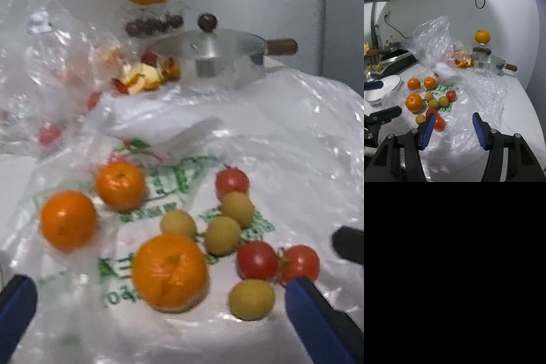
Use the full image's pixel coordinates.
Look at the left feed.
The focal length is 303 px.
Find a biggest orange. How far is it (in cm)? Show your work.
Location: (169, 271)
Endpoints: (137, 291), (204, 254)
Size in the image = √((204 - 137)² + (291 - 254)²) = 77 px
True size ≈ 4.3 cm
Depth = focal length × true size / size in the image = 303 × 4.3 / 77 = 16.9 cm
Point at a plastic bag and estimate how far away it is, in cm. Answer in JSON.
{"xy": [210, 350], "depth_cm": 15.5}
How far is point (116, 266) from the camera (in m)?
0.21
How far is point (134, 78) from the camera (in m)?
0.40
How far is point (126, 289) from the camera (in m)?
0.19
